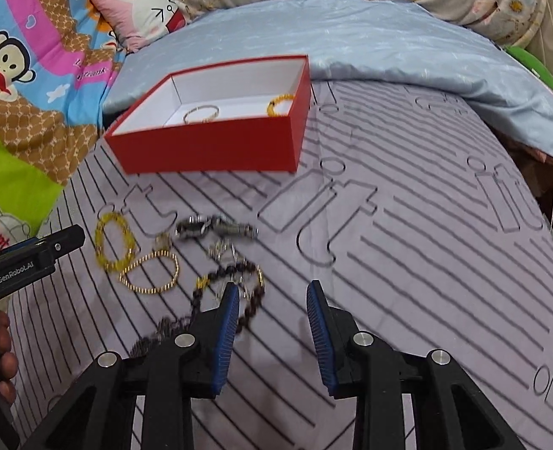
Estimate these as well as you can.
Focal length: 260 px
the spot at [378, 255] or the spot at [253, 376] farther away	The spot at [378, 255]
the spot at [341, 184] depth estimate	24.2 centimetres
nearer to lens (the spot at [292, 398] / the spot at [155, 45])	The spot at [292, 398]
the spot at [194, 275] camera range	20.8 centimetres
